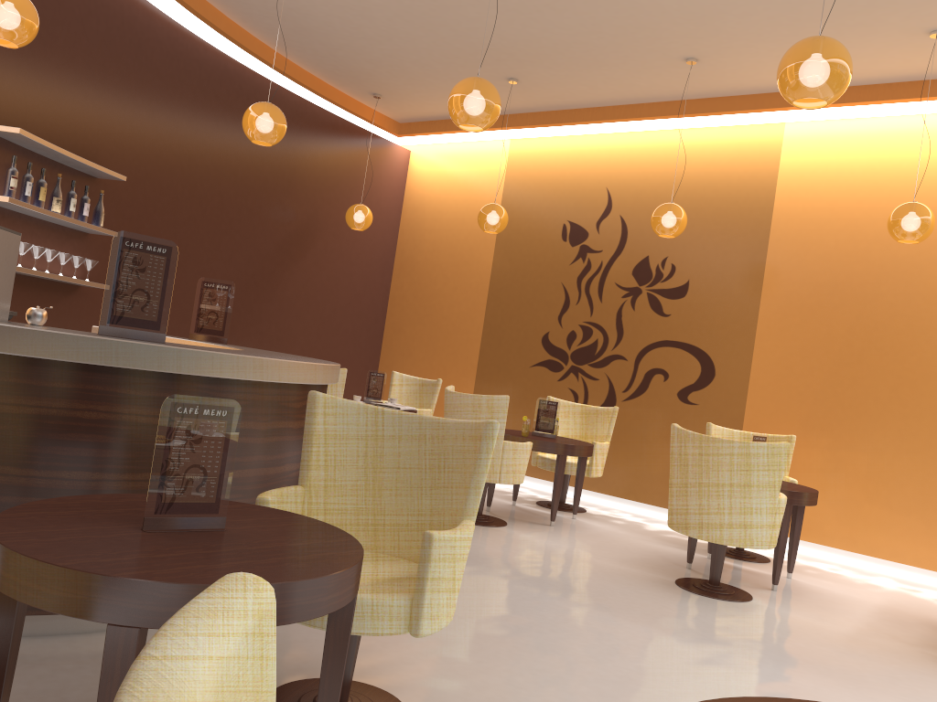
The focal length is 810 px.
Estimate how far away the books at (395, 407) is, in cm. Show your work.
Edge pixels: (367, 403), (416, 412)
True size ≈ 48.4 cm
Apparent size = √((416 - 367)² + (412 - 403)²) = 50 px
Depth = focal length · true size / apparent size = 810 · 48.4 / 50 = 784.1 cm
